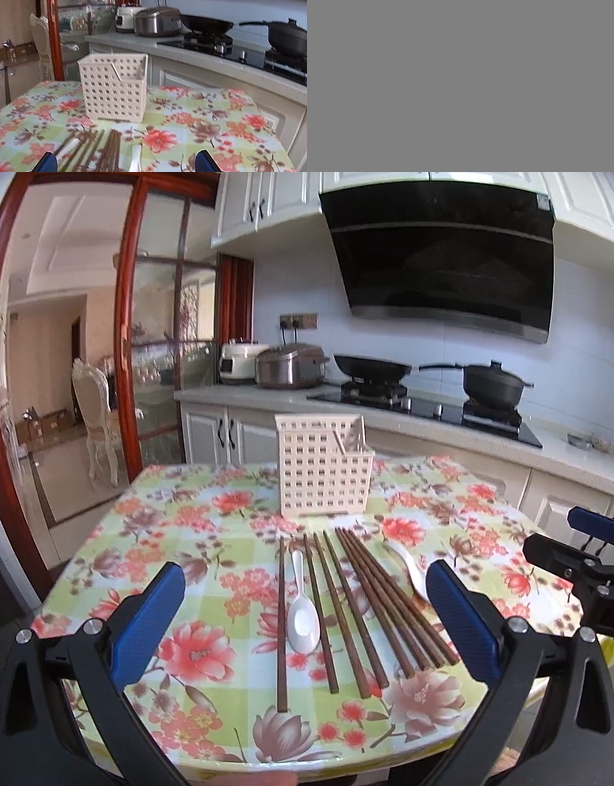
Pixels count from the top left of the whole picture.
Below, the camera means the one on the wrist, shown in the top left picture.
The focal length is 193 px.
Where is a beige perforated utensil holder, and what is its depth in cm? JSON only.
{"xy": [114, 88], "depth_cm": 42.9}
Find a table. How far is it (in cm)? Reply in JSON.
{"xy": [218, 134], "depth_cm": 40.1}
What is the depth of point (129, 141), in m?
0.40
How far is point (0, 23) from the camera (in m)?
4.44
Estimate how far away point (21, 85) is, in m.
2.92
